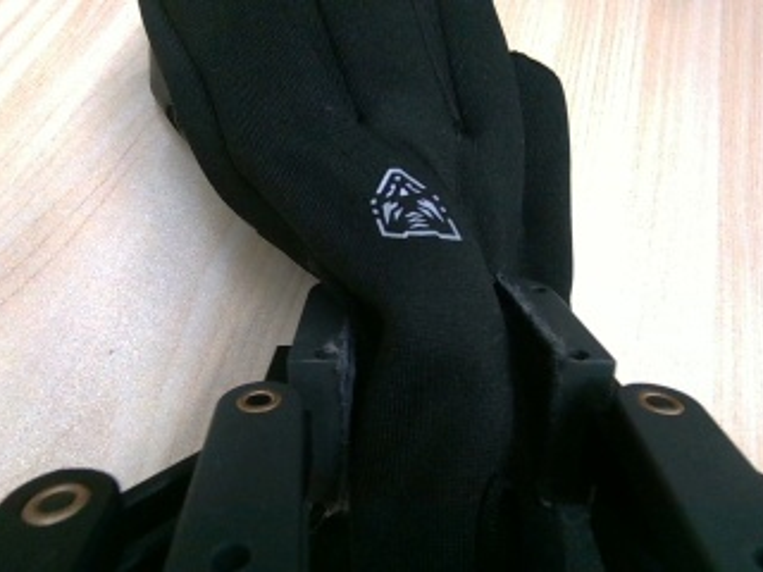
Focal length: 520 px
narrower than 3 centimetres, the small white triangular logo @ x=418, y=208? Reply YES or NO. YES
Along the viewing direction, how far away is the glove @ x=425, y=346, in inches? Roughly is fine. I'd say 3 inches.
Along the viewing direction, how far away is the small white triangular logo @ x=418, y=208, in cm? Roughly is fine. The small white triangular logo @ x=418, y=208 sits about 9 centimetres away.
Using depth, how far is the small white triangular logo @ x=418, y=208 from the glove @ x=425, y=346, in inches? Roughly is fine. roughly 1 inch
